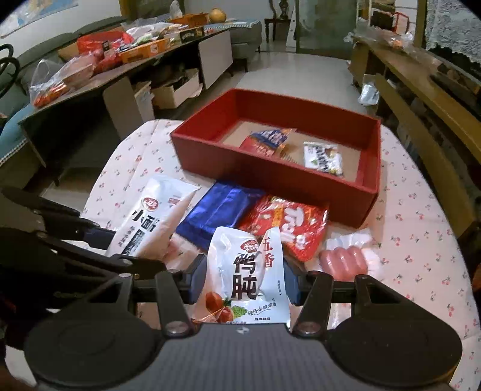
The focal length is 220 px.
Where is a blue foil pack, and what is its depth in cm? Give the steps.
Pixel: (226, 201)
Opposite edges: (191, 242), (241, 186)
Apparent span = √((241 - 191)² + (242 - 186)²) = 75 px
True span ≈ 9.7 cm
Distance = focal length · true span / apparent span = 220 · 9.7 / 75 = 28.5 cm
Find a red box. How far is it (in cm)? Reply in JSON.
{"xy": [201, 151], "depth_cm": 29.6}
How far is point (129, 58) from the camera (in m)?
0.576
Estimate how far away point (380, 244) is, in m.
0.242
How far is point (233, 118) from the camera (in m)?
0.425
